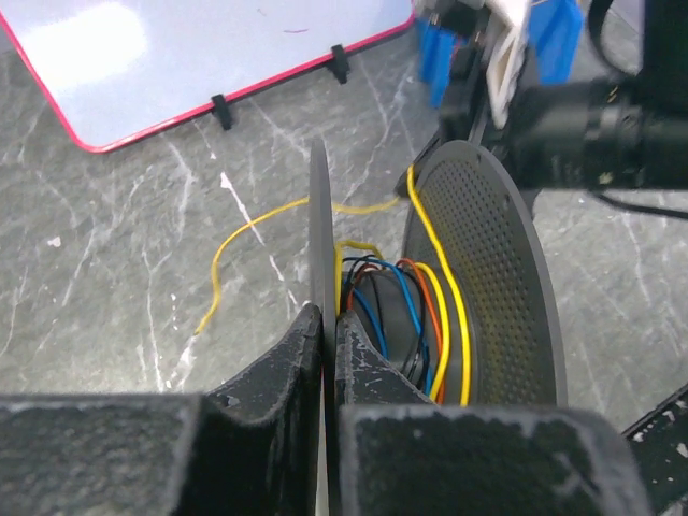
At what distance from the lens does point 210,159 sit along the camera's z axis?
515 millimetres

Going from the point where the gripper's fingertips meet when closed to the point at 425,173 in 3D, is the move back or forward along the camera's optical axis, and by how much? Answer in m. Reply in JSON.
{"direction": "forward", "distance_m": 0.092}

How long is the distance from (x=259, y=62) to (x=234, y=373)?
0.337 m

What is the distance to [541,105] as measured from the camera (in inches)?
8.86

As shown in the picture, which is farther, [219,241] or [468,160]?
[219,241]

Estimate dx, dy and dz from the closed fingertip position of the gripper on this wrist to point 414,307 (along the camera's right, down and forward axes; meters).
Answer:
(0.031, 0.002, 0.036)

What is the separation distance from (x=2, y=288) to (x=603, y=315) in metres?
0.595

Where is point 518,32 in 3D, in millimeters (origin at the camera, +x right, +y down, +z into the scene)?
(75, -96, 195)

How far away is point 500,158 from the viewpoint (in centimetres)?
22.4

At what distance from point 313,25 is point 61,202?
334 mm

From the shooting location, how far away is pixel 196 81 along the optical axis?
50.4 centimetres

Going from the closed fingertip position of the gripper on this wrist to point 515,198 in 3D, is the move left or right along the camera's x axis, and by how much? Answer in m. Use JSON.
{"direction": "right", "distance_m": 0.064}

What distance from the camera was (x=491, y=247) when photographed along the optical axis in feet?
0.579

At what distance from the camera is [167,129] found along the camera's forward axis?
52.6 centimetres

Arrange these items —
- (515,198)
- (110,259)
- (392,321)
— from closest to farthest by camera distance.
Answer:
1. (515,198)
2. (392,321)
3. (110,259)

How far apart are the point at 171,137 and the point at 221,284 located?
0.189 metres

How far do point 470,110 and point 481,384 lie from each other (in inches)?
5.05

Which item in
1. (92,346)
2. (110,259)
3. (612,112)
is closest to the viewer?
(612,112)

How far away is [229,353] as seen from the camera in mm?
434

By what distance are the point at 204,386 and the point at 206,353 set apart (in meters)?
0.030

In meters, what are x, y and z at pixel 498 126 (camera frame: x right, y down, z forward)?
(0.074, -0.063, 0.219)

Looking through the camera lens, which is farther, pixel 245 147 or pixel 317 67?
pixel 317 67

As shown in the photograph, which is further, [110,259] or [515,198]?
[110,259]

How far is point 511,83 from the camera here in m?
0.217

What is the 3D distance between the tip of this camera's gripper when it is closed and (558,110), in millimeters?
156

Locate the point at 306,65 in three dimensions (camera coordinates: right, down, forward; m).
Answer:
(-0.043, -0.223, 0.538)

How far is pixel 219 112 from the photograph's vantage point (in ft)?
1.672
